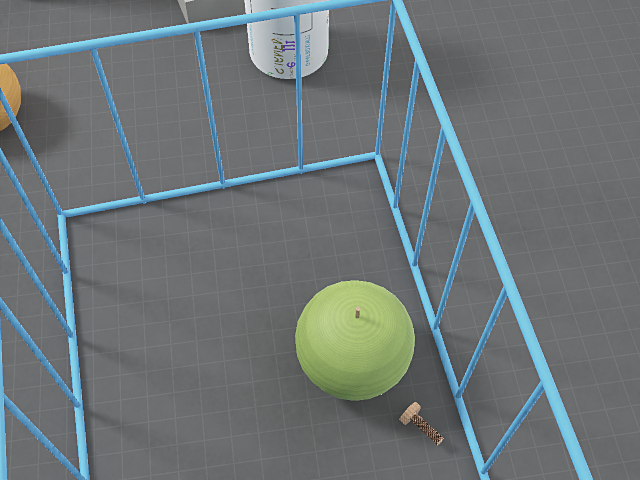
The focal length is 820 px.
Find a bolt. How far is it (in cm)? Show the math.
Pixel: (420, 422)
Endpoints: (407, 410), (439, 442)
Apparent size = √((439 - 407)² + (442 - 410)²) = 45 px
Real size ≈ 2.6 cm
Distance = focal length × real size / apparent size = 820 × 2.6 / 45 = 47.4 cm
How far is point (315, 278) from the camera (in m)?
0.536
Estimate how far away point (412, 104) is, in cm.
46.2
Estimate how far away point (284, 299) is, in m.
0.528
